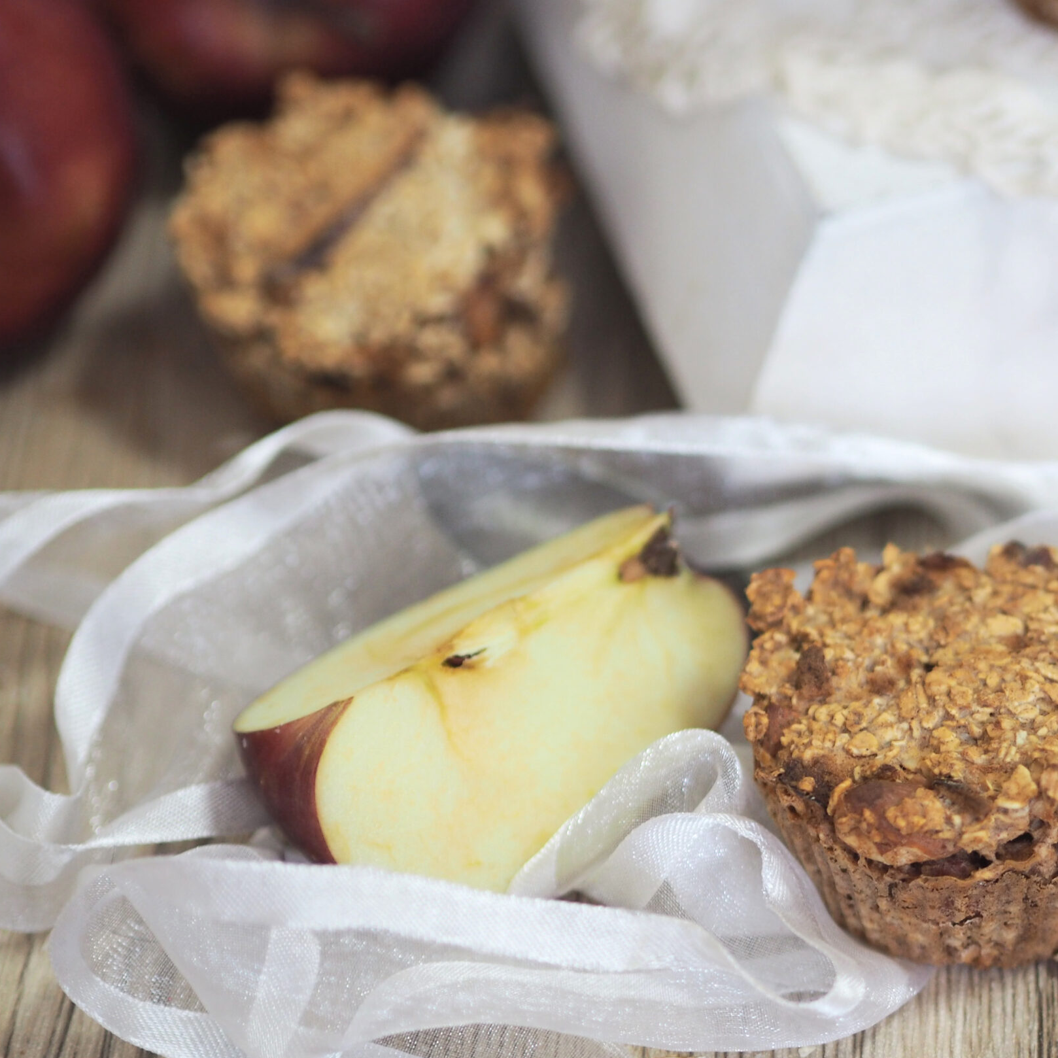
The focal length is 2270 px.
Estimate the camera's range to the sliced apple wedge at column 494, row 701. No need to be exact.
11 in
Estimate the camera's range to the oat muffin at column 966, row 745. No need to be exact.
10 in
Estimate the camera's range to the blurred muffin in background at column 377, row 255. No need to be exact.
13 in
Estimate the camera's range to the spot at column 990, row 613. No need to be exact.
11 in
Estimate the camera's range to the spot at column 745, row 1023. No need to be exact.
10 in
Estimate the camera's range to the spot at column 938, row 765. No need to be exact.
10 in
